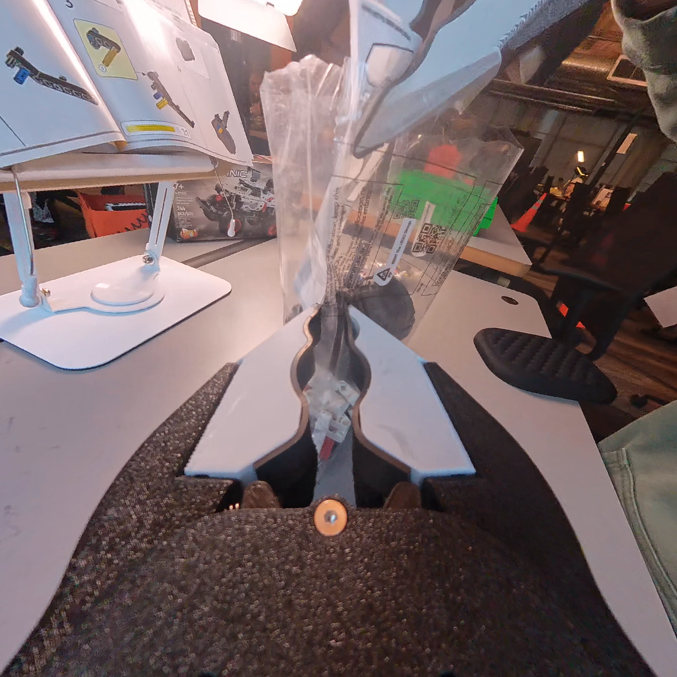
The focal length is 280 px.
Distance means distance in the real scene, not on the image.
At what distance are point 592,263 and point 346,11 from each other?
1269 millimetres

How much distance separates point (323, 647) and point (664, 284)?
4.248 m

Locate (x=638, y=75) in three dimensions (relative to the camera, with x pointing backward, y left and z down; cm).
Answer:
(-452.0, -476.7, -417.8)

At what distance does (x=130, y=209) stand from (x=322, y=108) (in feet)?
7.091

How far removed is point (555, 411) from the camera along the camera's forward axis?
34.7 cm

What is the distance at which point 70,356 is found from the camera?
10.47 inches

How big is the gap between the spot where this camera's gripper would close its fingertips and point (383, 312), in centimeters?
3.5

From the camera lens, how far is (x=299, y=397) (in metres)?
0.083

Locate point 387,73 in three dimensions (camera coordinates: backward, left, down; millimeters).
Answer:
(-118, -20, -110)

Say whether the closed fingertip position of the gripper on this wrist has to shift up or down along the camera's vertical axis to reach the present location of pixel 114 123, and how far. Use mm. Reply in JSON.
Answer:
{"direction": "up", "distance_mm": 150}

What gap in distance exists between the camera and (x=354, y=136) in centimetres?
12.8

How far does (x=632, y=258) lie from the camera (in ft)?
3.304

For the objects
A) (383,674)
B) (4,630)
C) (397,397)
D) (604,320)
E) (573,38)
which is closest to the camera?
(383,674)

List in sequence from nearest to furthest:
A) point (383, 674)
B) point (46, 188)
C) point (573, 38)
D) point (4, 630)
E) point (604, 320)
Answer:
point (383, 674), point (573, 38), point (4, 630), point (46, 188), point (604, 320)

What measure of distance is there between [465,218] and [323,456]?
180 mm

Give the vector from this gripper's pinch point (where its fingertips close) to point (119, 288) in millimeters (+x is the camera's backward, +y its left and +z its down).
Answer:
(-200, 272, -48)

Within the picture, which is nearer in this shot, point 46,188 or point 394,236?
point 394,236

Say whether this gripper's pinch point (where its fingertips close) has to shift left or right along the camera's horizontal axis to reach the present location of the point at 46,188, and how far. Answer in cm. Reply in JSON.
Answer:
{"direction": "left", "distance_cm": 21.9}

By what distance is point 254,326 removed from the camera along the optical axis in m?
0.364

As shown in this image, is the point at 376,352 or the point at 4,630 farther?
the point at 4,630

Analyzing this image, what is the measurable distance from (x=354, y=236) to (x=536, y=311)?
23.48 inches

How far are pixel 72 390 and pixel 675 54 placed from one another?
1.635 ft

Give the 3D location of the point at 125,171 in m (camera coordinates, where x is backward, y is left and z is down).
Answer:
(-0.245, 0.184, -0.144)

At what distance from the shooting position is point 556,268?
913 mm

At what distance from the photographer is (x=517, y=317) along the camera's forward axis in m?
0.547

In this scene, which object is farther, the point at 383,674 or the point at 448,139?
the point at 448,139

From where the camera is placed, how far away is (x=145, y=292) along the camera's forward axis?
1.183 feet
